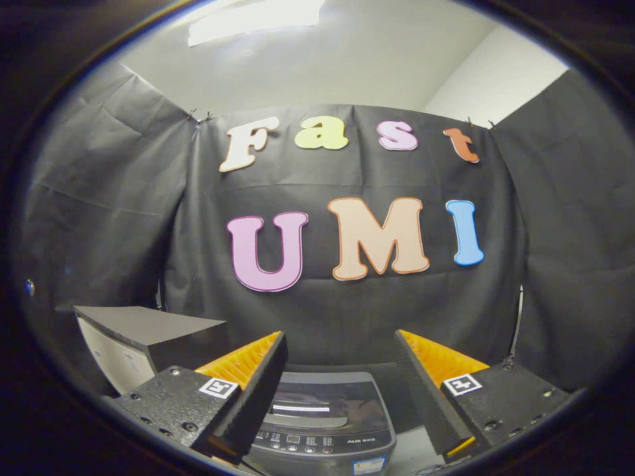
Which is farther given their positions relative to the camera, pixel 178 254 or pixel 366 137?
pixel 366 137

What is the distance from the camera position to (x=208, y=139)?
890 millimetres

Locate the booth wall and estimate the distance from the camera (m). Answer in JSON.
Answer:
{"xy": [346, 311], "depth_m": 0.645}

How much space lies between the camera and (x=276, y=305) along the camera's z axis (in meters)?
0.679

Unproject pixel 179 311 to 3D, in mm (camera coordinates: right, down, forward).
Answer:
(-541, 306, 663)

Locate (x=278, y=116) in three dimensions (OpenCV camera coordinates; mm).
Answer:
(-215, -684, 902)

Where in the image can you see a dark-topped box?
(147, 330)

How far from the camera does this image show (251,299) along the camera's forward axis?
0.695 metres

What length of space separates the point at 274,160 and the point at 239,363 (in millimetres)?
838

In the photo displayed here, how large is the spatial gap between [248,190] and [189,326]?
0.580 m

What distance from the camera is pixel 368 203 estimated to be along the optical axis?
0.710 metres

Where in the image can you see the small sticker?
(368, 465)

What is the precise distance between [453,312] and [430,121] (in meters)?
1.007

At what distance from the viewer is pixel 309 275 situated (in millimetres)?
681

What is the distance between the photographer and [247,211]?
0.755 metres

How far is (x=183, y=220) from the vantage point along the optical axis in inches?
29.59

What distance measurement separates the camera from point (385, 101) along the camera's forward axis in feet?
5.371

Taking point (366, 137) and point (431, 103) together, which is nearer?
point (366, 137)

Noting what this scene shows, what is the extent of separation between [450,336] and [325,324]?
17.89 inches

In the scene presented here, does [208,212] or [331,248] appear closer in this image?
[331,248]
